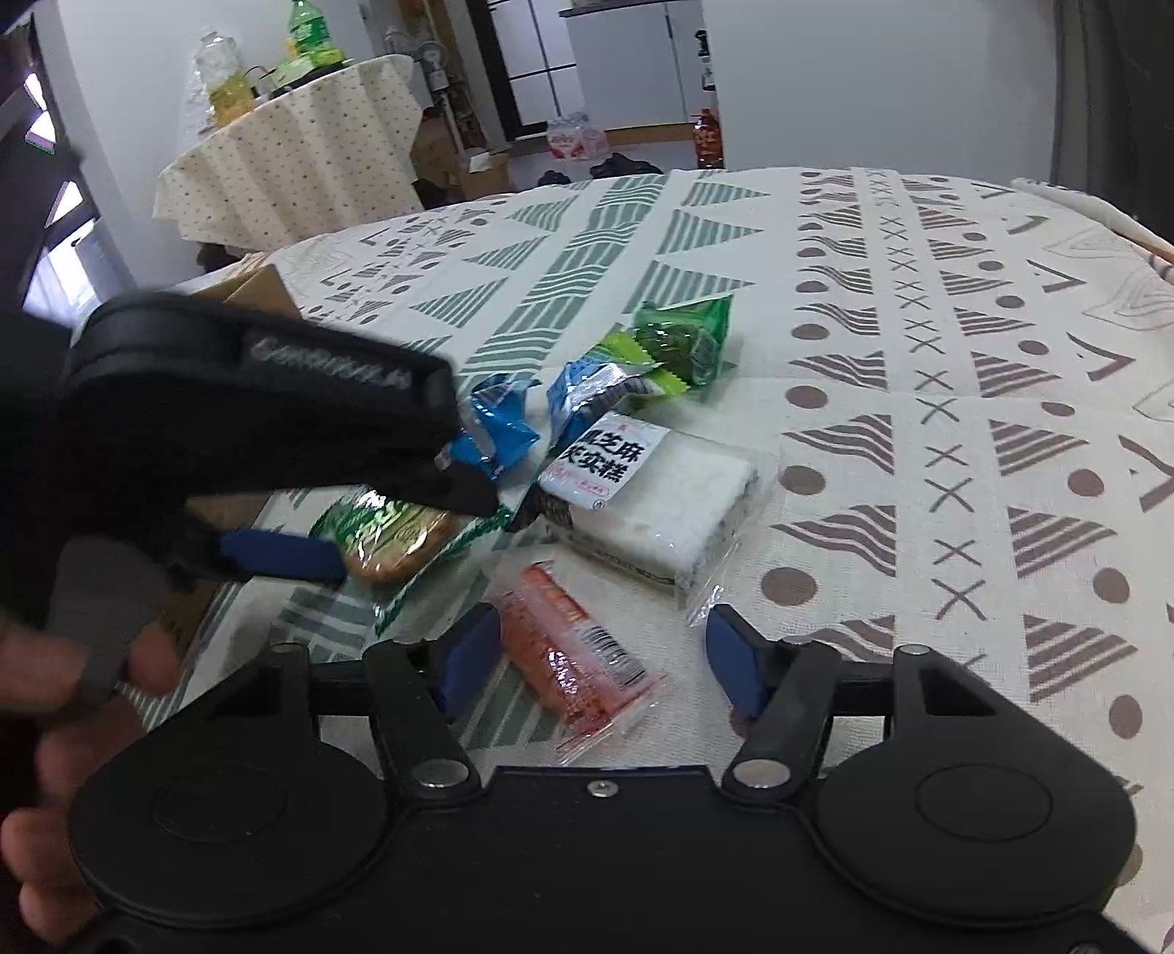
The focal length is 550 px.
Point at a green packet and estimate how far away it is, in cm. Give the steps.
Pixel: (687, 336)
Edge pixels: (632, 332), (724, 342)
Apparent size = √((724 - 632)² + (342 - 332)²) = 93 px
Real size ≈ 4.1 cm
Distance from the camera = focal length · real size / apparent size = 550 · 4.1 / 93 = 24.2 cm
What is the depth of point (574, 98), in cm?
255.5
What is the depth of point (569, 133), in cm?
211.6
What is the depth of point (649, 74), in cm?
198.0
